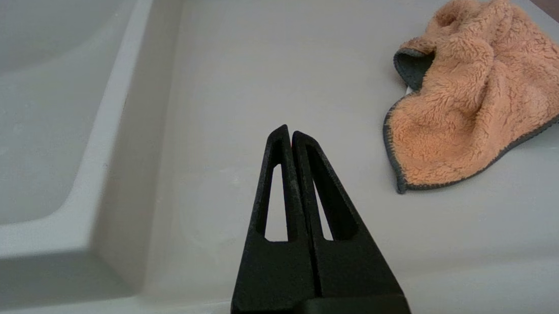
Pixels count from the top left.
1. How far do you reckon the counter at (268, 62) is from the spot at (149, 26)? [mm] A rough figure will do.
103 mm
2. Estimate the distance that separates the spot at (37, 0) and the spot at (540, 293). [mm] A rough figure will do.
474 mm
3. Hey, which is nearer the camera, the counter at (268, 62) or the spot at (540, 293)?
The spot at (540, 293)
4. Compared with the spot at (178, 20), is the spot at (149, 26) closer to the camera? Return a boolean.
True
